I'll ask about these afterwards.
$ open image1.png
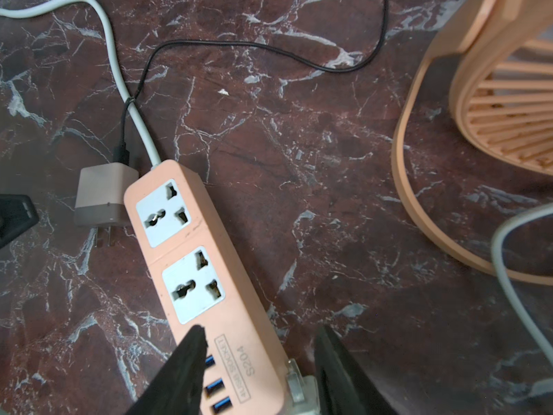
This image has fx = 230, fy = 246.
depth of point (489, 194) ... 153 mm
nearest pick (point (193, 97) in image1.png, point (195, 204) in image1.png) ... point (195, 204) in image1.png
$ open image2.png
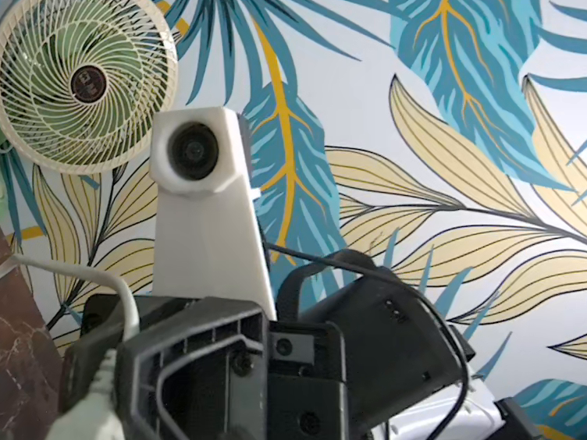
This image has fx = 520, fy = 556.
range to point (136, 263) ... 752 mm
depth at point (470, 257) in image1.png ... 138 mm
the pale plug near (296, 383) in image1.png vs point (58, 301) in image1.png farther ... point (58, 301) in image1.png
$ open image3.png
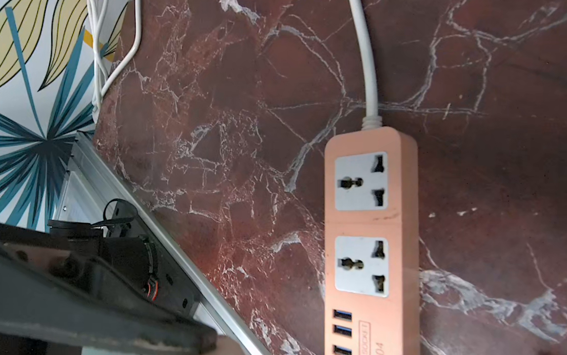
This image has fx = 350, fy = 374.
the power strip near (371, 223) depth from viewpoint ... 234 mm
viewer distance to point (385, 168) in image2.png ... 782 mm
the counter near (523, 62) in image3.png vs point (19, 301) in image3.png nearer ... point (19, 301) in image3.png
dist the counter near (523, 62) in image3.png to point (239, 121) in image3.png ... 211 mm
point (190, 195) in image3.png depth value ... 381 mm
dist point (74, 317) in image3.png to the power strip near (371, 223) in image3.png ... 188 mm
